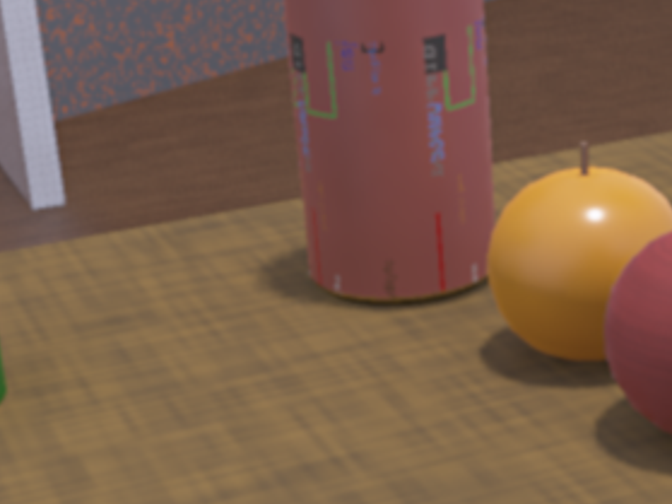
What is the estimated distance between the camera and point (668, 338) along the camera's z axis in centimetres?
49.4

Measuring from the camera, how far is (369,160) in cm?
62.2

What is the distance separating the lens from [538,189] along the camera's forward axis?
0.573 meters

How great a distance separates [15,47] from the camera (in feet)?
9.271

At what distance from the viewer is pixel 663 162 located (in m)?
0.773

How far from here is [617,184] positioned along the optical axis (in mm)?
567

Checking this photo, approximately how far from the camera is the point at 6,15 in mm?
2809

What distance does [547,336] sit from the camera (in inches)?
22.26
